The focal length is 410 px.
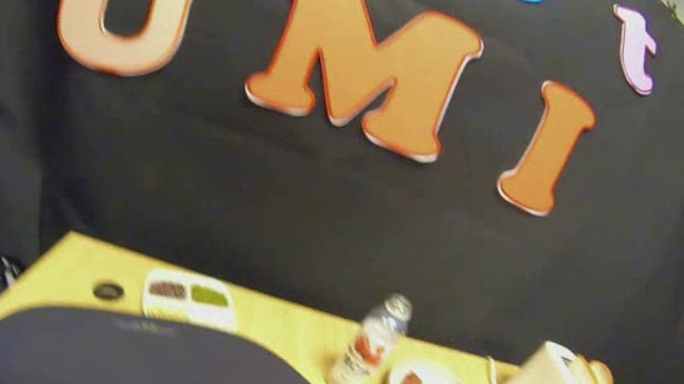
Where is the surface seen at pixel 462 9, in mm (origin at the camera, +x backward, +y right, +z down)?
(-642, 253, -369)

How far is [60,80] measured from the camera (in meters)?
0.677

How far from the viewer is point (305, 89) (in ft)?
2.226

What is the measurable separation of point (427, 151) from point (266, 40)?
34.6 centimetres

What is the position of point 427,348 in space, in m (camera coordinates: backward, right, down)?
(-0.802, 0.208, 0.359)

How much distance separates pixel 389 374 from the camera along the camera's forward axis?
2.208 ft

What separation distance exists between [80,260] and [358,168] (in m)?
0.570

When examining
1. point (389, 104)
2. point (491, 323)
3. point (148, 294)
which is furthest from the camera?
point (491, 323)

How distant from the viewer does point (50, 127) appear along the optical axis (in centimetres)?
73.2

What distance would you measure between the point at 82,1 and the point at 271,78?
1.441 ft

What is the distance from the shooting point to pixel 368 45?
65.5 centimetres

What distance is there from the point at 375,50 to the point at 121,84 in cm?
48.3

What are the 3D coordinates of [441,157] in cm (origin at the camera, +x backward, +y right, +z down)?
(-71.3, 18.3, -7.3)

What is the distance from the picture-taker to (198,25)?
0.642 metres

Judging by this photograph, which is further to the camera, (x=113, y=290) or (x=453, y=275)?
(x=453, y=275)

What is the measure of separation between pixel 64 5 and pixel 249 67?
43.6 centimetres

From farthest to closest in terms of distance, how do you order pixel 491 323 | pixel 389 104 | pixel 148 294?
pixel 491 323 → pixel 389 104 → pixel 148 294

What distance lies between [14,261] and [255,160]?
33.77 inches

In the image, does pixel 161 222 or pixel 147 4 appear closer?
pixel 147 4

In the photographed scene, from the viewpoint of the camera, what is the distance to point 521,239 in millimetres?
734

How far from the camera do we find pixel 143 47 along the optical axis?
654 millimetres

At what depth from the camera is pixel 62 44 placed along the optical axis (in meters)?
0.645

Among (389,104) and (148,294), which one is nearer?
(148,294)
